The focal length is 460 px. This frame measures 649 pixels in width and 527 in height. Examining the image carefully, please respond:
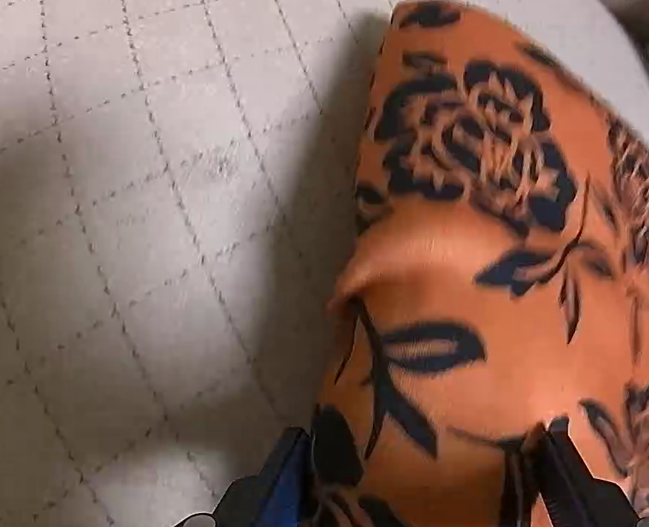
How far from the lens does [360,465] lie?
3.85 inches

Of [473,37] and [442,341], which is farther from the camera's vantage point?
[473,37]

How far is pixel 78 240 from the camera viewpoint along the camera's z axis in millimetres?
135

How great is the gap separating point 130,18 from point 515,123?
6.26 inches

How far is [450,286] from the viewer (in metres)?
0.11

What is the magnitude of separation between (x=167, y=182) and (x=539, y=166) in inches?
5.04

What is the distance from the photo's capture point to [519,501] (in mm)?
93

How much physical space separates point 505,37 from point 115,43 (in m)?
0.15

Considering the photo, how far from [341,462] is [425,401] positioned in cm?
2.5

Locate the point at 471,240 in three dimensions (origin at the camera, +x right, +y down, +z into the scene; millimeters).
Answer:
(38, -7, 117)

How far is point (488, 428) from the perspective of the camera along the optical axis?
0.321ft

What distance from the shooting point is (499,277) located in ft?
0.38

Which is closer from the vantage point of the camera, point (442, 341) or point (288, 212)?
point (442, 341)

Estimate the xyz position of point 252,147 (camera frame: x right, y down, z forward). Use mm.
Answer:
(-28, -44, 170)

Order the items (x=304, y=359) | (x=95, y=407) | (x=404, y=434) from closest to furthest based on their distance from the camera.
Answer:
(x=404, y=434), (x=95, y=407), (x=304, y=359)

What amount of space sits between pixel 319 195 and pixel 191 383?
0.08 metres

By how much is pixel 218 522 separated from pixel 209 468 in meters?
0.06

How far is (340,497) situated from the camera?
0.10 metres

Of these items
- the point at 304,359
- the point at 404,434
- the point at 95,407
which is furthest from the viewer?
the point at 304,359

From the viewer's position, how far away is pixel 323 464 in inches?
4.03

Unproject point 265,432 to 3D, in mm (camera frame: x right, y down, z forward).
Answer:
(-21, 55, 145)

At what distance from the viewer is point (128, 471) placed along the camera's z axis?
0.12m
